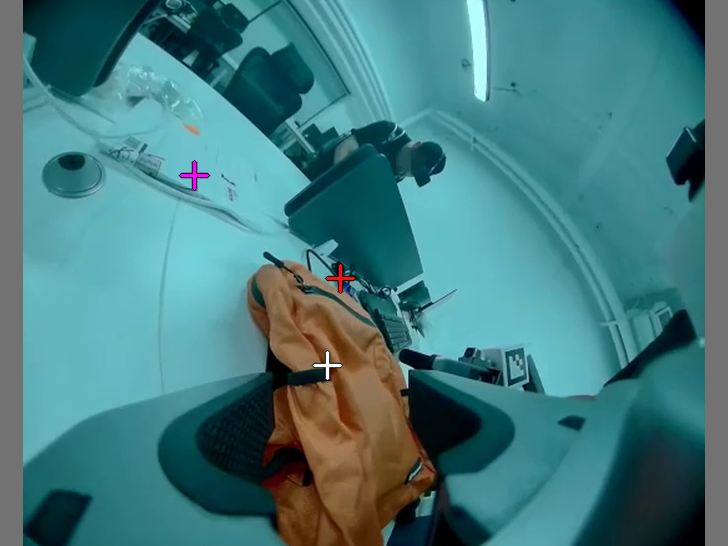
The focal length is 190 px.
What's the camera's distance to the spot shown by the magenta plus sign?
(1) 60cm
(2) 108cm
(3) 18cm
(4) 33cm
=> (3) 18cm
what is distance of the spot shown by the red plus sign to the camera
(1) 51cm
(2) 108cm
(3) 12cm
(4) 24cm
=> (1) 51cm
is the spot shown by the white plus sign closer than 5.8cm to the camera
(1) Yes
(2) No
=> (2) No
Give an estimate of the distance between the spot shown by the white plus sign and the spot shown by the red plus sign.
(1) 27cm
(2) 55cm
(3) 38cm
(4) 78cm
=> (3) 38cm
